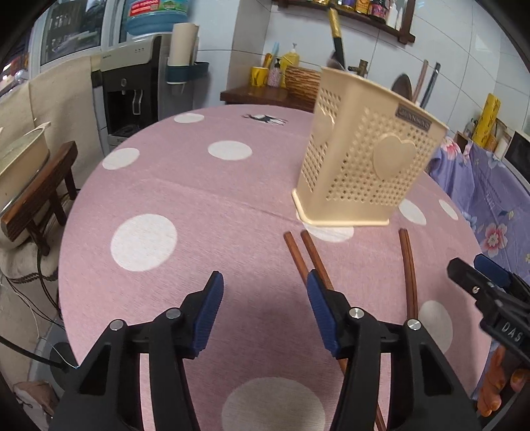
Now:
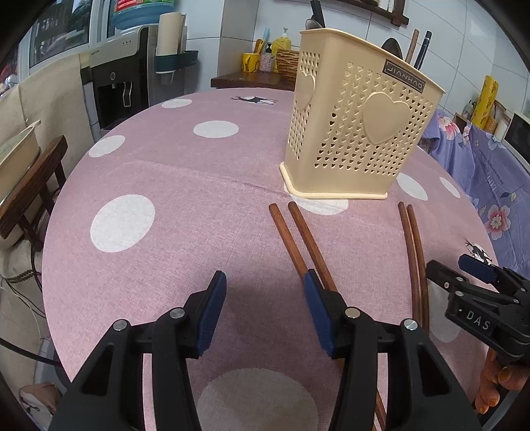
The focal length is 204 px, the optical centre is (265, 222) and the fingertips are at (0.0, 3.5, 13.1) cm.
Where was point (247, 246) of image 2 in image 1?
[265, 271]
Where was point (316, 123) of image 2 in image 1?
[331, 161]
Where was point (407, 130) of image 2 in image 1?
[411, 165]
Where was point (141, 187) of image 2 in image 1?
[161, 206]
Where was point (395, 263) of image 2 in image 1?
[393, 285]
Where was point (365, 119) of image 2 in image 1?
[375, 158]
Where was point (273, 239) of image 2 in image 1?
[288, 264]
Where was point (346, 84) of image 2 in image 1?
[362, 127]
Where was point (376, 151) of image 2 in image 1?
[382, 184]
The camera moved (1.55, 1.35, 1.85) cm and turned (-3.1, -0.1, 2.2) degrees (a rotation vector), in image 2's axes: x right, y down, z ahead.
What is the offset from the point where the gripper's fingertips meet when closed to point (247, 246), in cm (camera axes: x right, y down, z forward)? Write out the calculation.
Match in image 1: (265, 271)
Lens distortion: small
With the camera's turn undone = (265, 271) rotated by (3.1, 0.1, -2.2) degrees = (267, 259)
Disparity in x = 267 - 247 = 20 px
Pixels from centre = 267 - 265 = 2 px
Depth = (focal length * move right - pixels from centre * move ahead) / disparity = (204 * 1.55 - 2 * 1.85) / 20 = (316.2 - 3.7) / 20 = 312.5 / 20 = 15.6 cm
Right of the camera = (x - centre x) * depth / focal length = (247 - 265) * 15.6 / 204 = -1.4 cm
Down from the camera = (y - centre y) * depth / focal length = (246 - 222) * 15.6 / 204 = 1.8 cm
From the fingertips = (right, down, depth) - fingertips = (-1.4, 1.8, 15.6) - (0.0, 3.5, 13.1) = (-1.4, -1.7, 2.5) cm
Would the fingertips close on that exact spot? no
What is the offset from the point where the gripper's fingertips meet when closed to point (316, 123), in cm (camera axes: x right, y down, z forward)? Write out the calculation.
Match in image 1: (331, 161)
Lens distortion: too large to triangulate
Depth: about 14.0 cm
Right of the camera: about 3.9 cm
Down from the camera: about -7.6 cm
From the fingertips = (right, down, depth) - fingertips = (3.9, -7.6, 14.0) - (0.0, 3.5, 13.1) = (3.9, -11.1, 0.9) cm
Would the fingertips close on that exact spot? no
